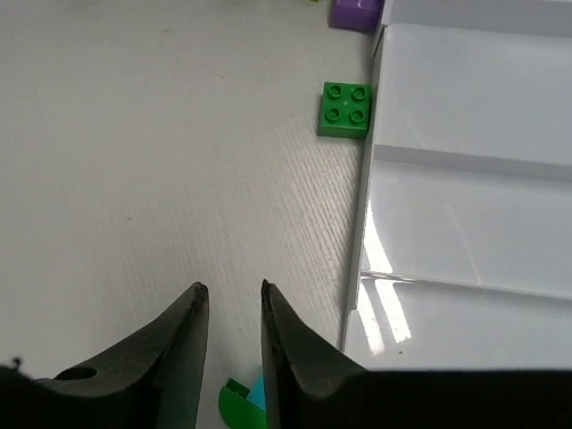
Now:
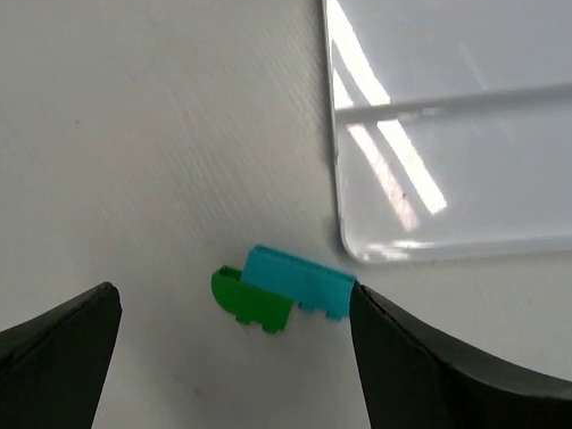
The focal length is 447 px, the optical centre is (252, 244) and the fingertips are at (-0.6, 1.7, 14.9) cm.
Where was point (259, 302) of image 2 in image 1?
[258, 423]
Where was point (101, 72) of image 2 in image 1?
[162, 182]
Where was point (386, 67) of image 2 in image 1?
[403, 243]
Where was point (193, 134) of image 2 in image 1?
[229, 255]
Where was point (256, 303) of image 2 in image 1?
[254, 423]
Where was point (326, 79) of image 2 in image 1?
[353, 239]
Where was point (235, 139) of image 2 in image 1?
[265, 268]
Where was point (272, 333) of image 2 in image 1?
out of view
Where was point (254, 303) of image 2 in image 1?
[252, 422]
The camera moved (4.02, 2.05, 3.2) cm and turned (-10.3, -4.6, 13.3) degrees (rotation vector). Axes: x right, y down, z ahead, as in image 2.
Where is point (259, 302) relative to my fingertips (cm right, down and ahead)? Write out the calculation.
Match in image 1: (258, 423)
Lens distortion: small
Without the rotation = (258, 423) rotated by (10.3, 4.6, -13.3) degrees = (323, 327)
Parallax in x = 323 − 259 = 64 px
Pixels from centre = 323 − 252 = 71 px
Depth = (focal length × move right − pixels from centre × move ahead) ÷ parallax = (447 × 4.02 − 71 × 3.2) ÷ 64 = (1796.94 − 227.2) ÷ 64 = 1569.74 ÷ 64 = 24.5 cm
Right of the camera = (x − centre x) × depth ÷ focal length = (259 − 252) × 24.5 ÷ 447 = 0.4 cm
Down from the camera = (y − centre y) × depth ÷ focal length = (302 − 244) × 24.5 ÷ 447 = 3.2 cm
From the fingertips = (right, down, depth) − fingertips = (0.4, 3.2, 24.5) − (-0.6, 1.7, 14.9) = (1.0, 1.5, 9.6) cm
Between the fingers? no
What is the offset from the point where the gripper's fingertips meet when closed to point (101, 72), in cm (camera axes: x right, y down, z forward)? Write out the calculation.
Match in image 1: (162, 182)
Lens distortion: small
Without the rotation = (162, 182) rotated by (10.3, 4.6, -13.3) degrees = (174, 119)
Parallax in x = 174 − 101 = 73 px
Pixels from centre = 174 − 252 = -78 px
Depth = (focal length × move right − pixels from centre × move ahead) ÷ parallax = (447 × 4.02 − (-78) × 3.2) ÷ 73 = (1796.94 − (-249.6)) ÷ 73 = 2046.54 ÷ 73 = 28.0 cm
Right of the camera = (x − centre x) × depth ÷ focal length = (101 − 252) × 28.0 ÷ 447 = -9.5 cm
Down from the camera = (y − centre y) × depth ÷ focal length = (72 − 244) × 28.0 ÷ 447 = -10.8 cm
From the fingertips = (right, down, depth) − fingertips = (-9.5, -10.8, 28.0) − (-0.6, 1.7, 14.9) = (-8.9, -12.5, 13.1) cm
Between the fingers? no
